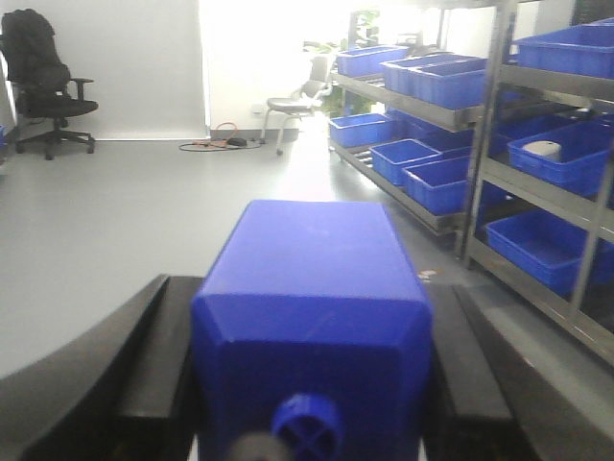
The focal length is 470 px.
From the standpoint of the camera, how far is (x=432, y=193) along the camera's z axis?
2.345 meters

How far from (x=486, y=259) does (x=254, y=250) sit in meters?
2.260

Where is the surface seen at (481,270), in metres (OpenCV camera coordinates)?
(0.889, 0.300, 2.303)

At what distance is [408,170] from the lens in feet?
8.554

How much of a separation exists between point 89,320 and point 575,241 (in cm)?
203.8

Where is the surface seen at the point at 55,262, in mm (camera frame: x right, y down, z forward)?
(-1156, 258, 2260)

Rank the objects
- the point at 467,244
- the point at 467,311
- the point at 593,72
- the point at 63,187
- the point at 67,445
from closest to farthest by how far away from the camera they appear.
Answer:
the point at 67,445
the point at 467,311
the point at 593,72
the point at 467,244
the point at 63,187

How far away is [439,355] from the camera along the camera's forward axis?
8.2 centimetres

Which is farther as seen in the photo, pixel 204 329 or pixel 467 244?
pixel 467 244

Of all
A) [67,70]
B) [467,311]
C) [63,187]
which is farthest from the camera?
[67,70]

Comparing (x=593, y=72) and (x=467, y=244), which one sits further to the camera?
(x=467, y=244)

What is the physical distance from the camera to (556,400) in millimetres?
73

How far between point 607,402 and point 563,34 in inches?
52.40

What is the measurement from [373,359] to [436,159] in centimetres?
282.5

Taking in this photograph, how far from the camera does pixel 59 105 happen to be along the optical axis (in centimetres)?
372.0

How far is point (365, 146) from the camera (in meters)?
3.593

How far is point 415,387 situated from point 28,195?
3434 millimetres

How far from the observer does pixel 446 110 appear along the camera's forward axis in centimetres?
223.3

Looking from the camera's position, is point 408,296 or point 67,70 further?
point 67,70

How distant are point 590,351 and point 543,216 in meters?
0.664

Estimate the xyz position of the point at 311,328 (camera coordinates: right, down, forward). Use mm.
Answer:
(2, 19, 74)

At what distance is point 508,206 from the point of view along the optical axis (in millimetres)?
2386

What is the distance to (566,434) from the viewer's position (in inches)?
2.53
